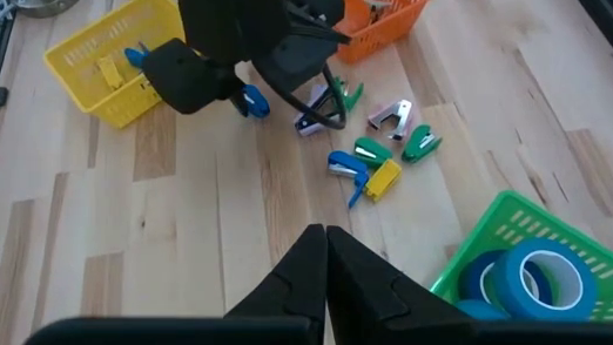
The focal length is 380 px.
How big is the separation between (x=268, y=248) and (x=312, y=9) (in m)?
0.214

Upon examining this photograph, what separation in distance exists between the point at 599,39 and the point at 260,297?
530 millimetres

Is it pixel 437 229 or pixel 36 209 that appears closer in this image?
pixel 437 229

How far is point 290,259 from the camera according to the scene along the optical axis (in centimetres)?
8.1

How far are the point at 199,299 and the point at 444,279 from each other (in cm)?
20.5

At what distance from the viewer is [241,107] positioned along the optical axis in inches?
15.27

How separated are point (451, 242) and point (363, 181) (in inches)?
3.72

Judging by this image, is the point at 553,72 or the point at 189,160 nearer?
the point at 189,160

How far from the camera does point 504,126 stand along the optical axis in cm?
39.6

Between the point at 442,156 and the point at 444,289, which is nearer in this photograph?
the point at 444,289

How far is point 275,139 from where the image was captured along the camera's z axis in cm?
40.4

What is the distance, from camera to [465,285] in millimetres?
308

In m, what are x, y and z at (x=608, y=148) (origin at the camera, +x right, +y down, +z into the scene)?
(0.291, -0.023, 0.378)

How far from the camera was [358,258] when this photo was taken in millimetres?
82

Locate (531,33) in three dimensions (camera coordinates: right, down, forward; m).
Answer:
(0.259, -0.160, 0.450)

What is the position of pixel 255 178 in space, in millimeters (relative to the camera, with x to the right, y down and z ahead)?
(-52, 7, 383)

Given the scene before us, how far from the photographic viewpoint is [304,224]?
1.177ft

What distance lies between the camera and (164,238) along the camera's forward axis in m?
0.359

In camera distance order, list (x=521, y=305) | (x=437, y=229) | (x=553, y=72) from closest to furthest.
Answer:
(x=521, y=305), (x=437, y=229), (x=553, y=72)

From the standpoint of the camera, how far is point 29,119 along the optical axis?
0.435 meters

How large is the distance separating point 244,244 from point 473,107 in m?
0.275

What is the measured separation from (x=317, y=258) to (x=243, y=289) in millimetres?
273

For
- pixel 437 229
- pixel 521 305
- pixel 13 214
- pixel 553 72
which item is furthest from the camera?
pixel 553 72
